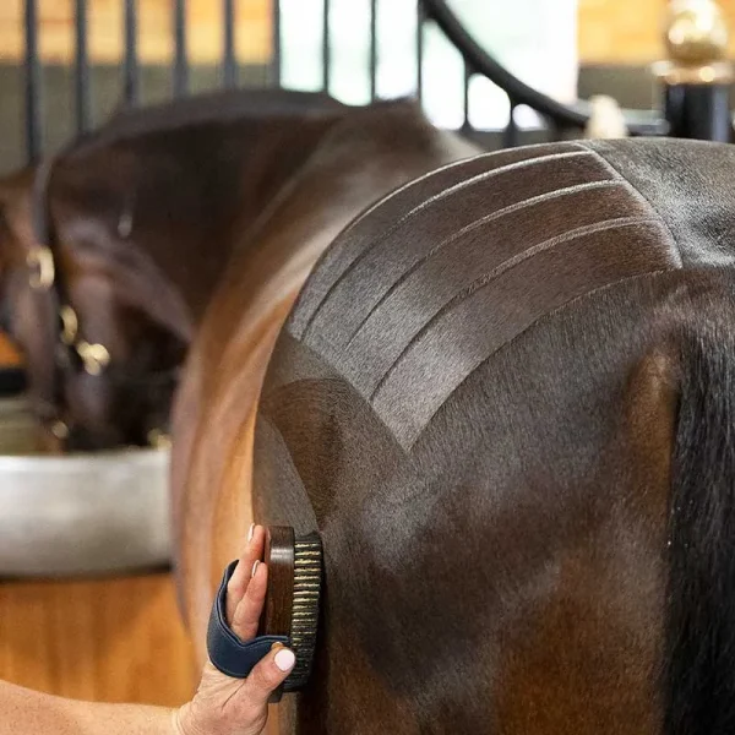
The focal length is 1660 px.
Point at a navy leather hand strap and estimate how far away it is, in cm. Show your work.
Position in the image: (229, 642)
Edges: (224, 571), (246, 675)
Size in pixels = sqrt((246 - 224)^2 + (675 - 571)^2) = 106 px
True size: about 10.0 cm
Depth = focal length * true size / size in pixels = 1660 * 10.0 / 106 = 156.6 cm
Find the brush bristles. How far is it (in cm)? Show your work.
Position in the image: (305, 608)
Edges: (299, 687), (311, 534)
Size in pixels = sqrt((311 - 299)^2 + (687 - 534)^2) = 153 px
True size: about 14.1 cm
Depth = focal length * true size / size in pixels = 1660 * 14.1 / 153 = 153.0 cm
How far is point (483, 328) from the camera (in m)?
1.43
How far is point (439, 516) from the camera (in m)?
1.44
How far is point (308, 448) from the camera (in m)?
1.55
